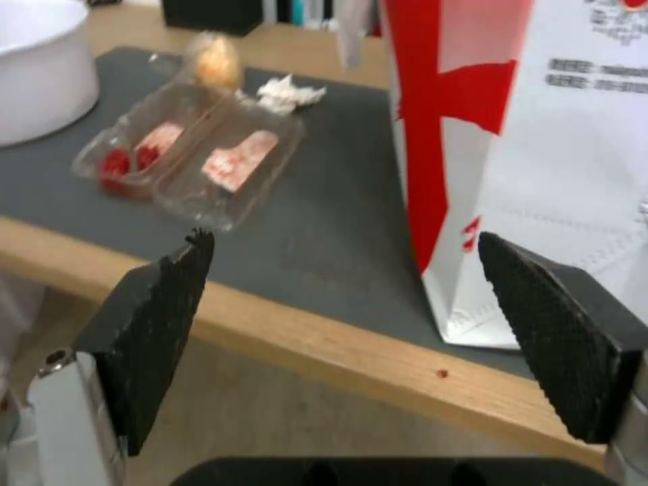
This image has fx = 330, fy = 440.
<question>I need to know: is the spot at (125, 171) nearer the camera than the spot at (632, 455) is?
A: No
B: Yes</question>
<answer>A: No</answer>
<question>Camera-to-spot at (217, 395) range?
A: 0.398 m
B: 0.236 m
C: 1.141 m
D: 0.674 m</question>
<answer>C: 1.141 m</answer>
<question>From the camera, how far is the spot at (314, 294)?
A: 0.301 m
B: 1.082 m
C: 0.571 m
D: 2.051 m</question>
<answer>A: 0.301 m</answer>
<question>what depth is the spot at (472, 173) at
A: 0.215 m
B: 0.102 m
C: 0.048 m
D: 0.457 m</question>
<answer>A: 0.215 m</answer>
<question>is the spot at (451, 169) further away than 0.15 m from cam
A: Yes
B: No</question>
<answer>A: Yes</answer>
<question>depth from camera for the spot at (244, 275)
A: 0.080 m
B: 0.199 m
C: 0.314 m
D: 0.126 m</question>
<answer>C: 0.314 m</answer>
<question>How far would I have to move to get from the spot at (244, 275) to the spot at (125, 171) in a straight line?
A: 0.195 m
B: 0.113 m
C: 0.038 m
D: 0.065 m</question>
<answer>A: 0.195 m</answer>
